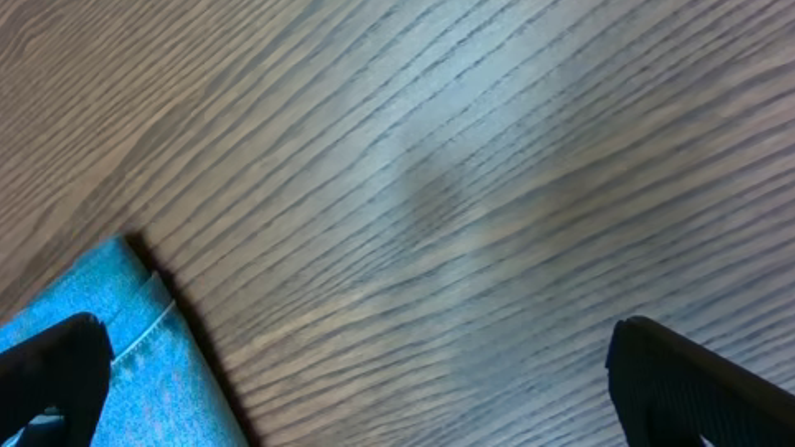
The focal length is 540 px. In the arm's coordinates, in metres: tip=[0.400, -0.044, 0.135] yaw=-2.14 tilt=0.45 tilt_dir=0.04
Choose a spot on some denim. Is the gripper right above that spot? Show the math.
Denim: at (167, 408)
Where the gripper would land: (447, 206)
Gap right in the picture ~ -0.142 m
Gap up in the picture ~ -0.111 m
Picture right, in the arm's axes = (cos(yaw), sin(yaw)) = (cos(-2.14), sin(-2.14)) = (-0.539, -0.842)
Picture up, in the arm's axes = (-sin(yaw), cos(yaw)) = (0.842, -0.539)
Move = gap right * picture right + gap up * picture up = -0.142 * (-0.539, -0.842) + (-0.111) * (0.842, -0.539) = (-0.017, 0.179) m
New position = tip + move = (0.400, -0.044) + (-0.017, 0.179) = (0.383, 0.135) m
Length of the move = sqrt((-0.017)**2 + 0.179**2) = 0.180 m
Lined up (within 0.02 m)? 0.180 >= 0.02, so no
